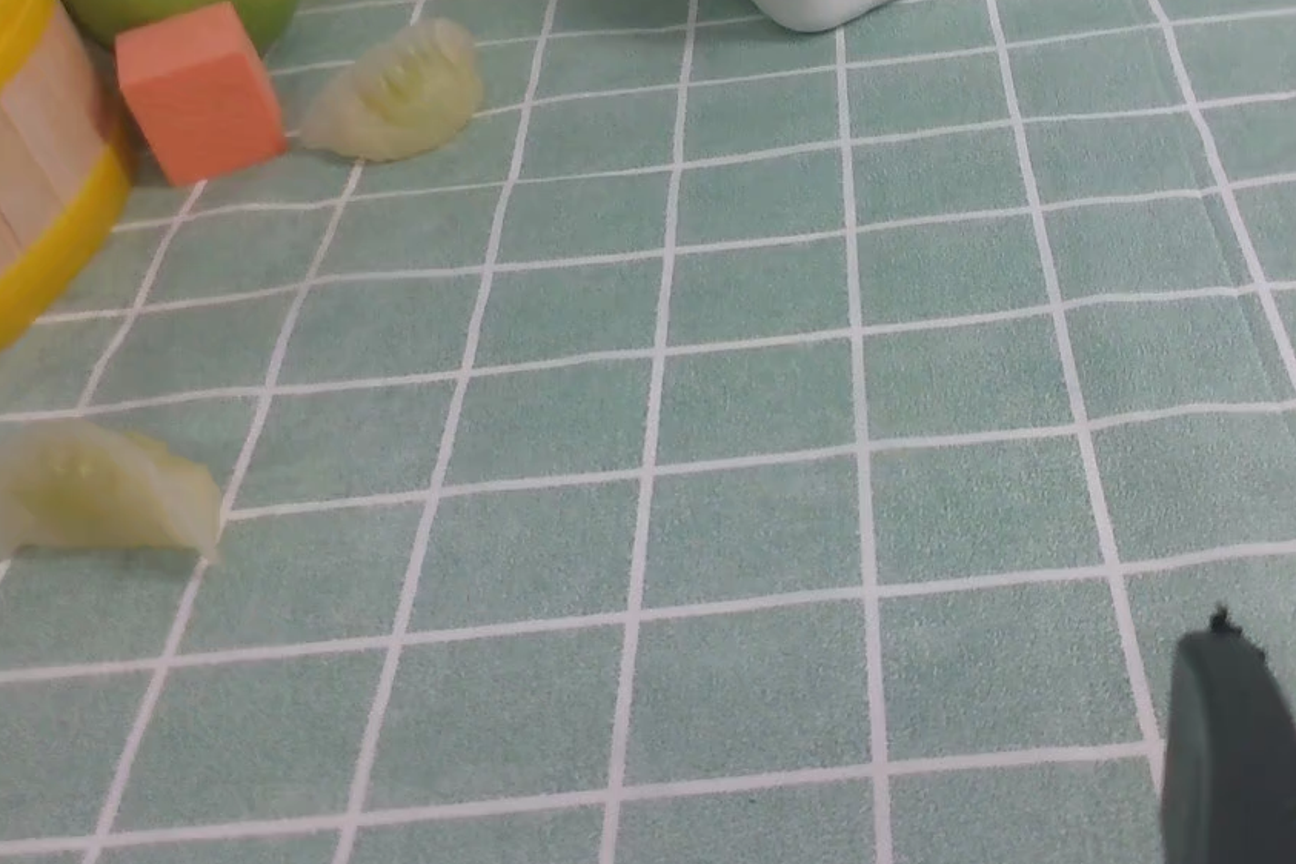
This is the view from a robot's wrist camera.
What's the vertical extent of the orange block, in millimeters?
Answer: 37
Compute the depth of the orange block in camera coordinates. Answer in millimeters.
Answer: 410
